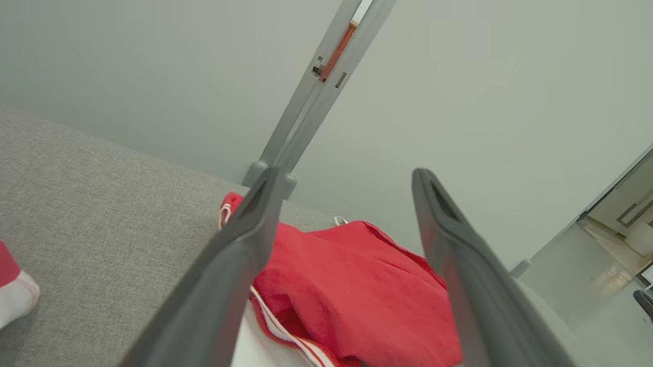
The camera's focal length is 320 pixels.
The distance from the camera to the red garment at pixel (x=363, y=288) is 30 centimeters.
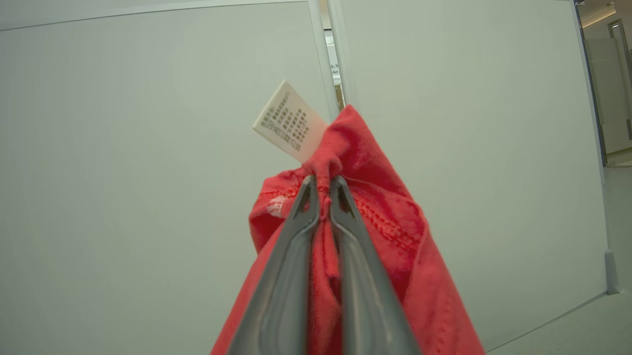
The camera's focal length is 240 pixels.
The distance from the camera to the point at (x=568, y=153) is 65 centimeters.
